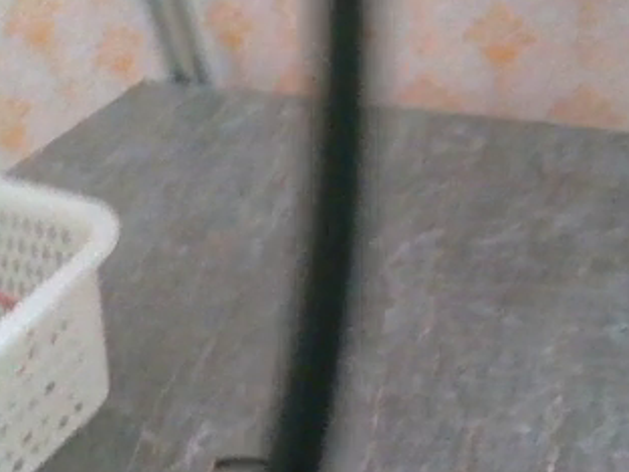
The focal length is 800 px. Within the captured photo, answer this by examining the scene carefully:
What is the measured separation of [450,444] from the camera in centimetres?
36.3

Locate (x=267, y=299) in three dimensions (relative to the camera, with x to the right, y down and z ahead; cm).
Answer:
(-2.9, 3.9, 48.3)

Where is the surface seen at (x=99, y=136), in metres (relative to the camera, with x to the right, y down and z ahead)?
(-0.191, -0.087, 0.732)

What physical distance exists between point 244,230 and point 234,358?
0.419 ft

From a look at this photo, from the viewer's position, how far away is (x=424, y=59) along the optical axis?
0.703 m

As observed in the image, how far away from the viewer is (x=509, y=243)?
481 millimetres

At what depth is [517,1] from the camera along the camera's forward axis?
2.053 ft

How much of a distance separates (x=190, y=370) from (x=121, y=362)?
4.6 cm

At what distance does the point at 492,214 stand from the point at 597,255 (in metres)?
0.078

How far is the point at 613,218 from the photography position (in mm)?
481

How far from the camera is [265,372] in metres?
0.432

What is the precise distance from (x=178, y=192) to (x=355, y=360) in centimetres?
25.1

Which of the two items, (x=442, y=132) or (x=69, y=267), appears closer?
(x=69, y=267)

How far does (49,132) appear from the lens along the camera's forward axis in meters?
0.747

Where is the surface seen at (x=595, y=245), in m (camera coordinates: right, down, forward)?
(0.166, 0.005, 0.464)

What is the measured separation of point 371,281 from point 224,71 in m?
0.436

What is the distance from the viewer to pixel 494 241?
48.6cm

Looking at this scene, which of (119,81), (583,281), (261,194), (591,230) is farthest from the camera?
(119,81)

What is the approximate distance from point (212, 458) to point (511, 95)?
1.391 ft

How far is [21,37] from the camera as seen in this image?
0.713 meters

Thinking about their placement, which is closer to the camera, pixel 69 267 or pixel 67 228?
pixel 69 267

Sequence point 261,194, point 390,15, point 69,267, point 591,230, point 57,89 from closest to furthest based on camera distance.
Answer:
point 69,267 < point 591,230 < point 261,194 < point 390,15 < point 57,89

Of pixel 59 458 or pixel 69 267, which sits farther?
pixel 59 458
